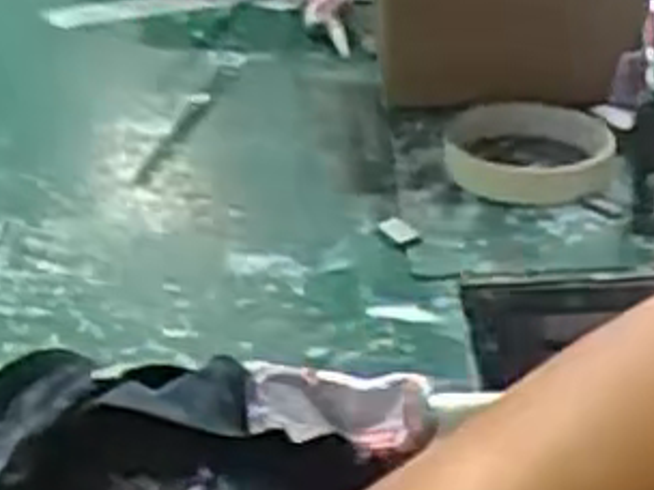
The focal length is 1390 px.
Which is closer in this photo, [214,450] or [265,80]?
[214,450]

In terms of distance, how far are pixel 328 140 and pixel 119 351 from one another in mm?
210

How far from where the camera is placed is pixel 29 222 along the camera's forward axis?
65.2cm

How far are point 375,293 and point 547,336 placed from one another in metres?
0.086

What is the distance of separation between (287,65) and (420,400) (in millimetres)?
392

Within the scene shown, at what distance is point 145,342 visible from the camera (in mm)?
578

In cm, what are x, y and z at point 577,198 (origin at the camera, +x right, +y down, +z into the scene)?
(12.0, -2.3, 66.6)

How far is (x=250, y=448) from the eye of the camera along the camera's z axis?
0.455 metres

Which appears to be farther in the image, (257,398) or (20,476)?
(257,398)

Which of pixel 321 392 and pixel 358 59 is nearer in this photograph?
pixel 321 392

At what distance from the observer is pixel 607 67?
2.428ft

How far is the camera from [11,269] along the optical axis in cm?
61.7

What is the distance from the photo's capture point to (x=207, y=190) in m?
0.685

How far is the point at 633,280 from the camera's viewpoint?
0.617 meters

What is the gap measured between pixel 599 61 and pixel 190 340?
11.35 inches

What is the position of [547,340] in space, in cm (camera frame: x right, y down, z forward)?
(10.0, 4.3, 63.0)

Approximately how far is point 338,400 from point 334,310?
0.367 ft

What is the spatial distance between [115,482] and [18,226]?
0.749 feet

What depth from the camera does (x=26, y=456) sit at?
0.448 metres

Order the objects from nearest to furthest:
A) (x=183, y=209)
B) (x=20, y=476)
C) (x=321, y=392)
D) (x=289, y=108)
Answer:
1. (x=20, y=476)
2. (x=321, y=392)
3. (x=183, y=209)
4. (x=289, y=108)

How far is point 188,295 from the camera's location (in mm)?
605

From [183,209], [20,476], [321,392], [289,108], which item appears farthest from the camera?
[289,108]

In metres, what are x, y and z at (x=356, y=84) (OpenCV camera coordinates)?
(0.017, -0.090, 0.798)
